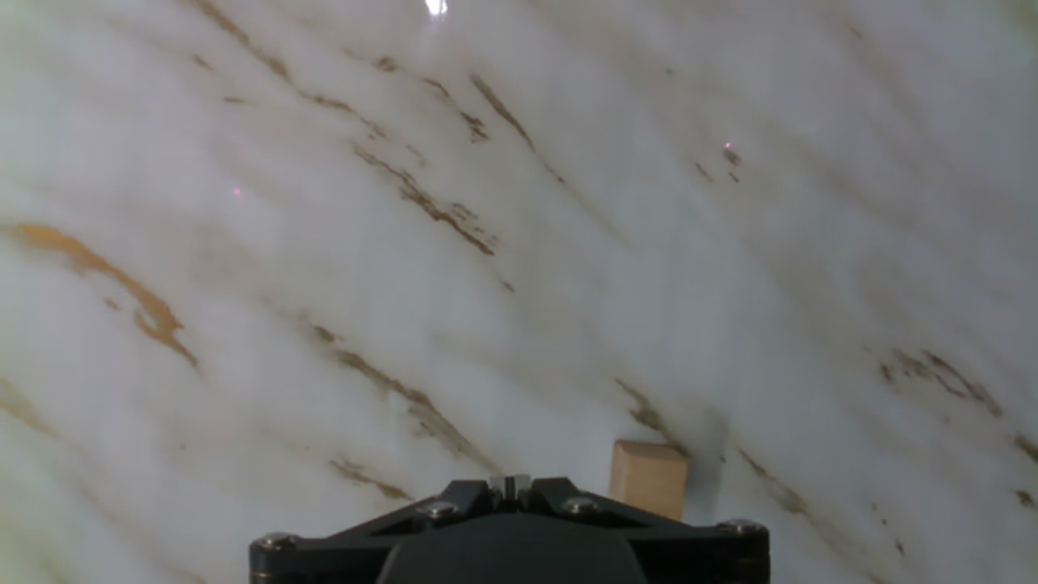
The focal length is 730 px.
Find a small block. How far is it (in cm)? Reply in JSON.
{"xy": [651, 464], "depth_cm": 36.3}
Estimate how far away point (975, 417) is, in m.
0.405
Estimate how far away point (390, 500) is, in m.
0.381
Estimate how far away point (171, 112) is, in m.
0.367
